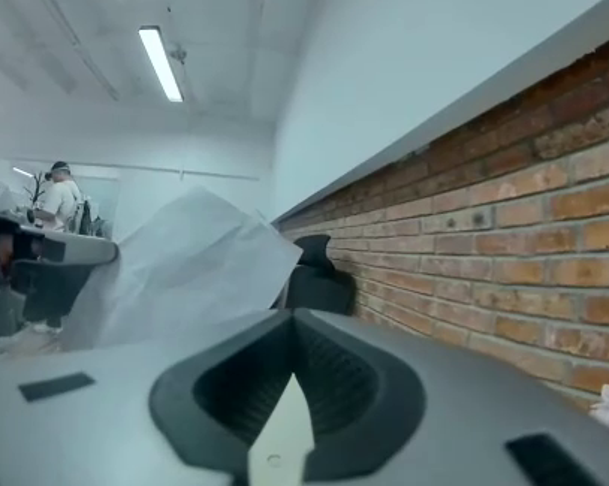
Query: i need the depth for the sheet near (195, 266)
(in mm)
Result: The camera is 247 millimeters from the sheet near (195, 266).
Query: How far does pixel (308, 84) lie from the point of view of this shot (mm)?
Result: 1447 millimeters.
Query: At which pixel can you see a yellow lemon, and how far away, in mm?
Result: I can't find the yellow lemon in this picture.
